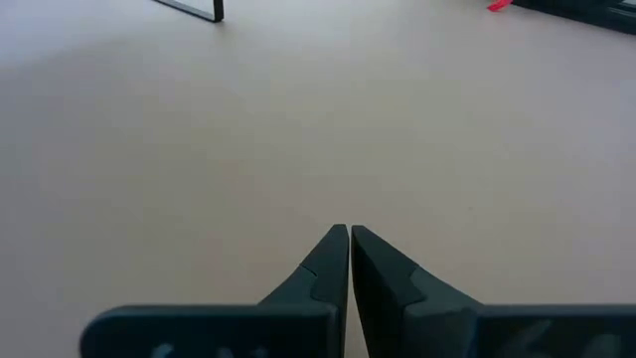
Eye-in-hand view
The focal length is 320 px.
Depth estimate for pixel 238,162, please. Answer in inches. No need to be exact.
Depth: 7 inches.

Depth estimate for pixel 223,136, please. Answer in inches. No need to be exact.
Depth: 7 inches.

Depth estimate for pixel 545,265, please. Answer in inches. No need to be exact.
Depth: 6 inches.

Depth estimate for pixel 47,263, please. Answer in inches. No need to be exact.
Depth: 5 inches.

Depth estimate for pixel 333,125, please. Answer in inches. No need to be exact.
Depth: 8 inches.

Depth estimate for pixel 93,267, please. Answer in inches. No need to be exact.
Depth: 5 inches.

